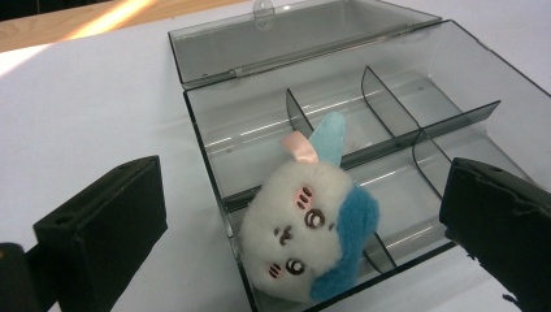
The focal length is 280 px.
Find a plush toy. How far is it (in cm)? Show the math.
Location: (311, 219)
Edge pixels: (261, 187), (374, 230)
Size in pixels = √((374 − 261)² + (230 − 187)²) = 121 px
Real size ≈ 5.3 cm
Distance = focal length × real size / size in pixels = 280 × 5.3 / 121 = 12.3 cm
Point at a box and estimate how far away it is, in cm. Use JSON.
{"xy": [365, 59], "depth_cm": 19.2}
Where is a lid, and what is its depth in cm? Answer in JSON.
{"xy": [235, 47], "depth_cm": 24.5}
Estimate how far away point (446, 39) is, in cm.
19.3
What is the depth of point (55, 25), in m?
0.303
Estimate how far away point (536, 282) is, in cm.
6.1
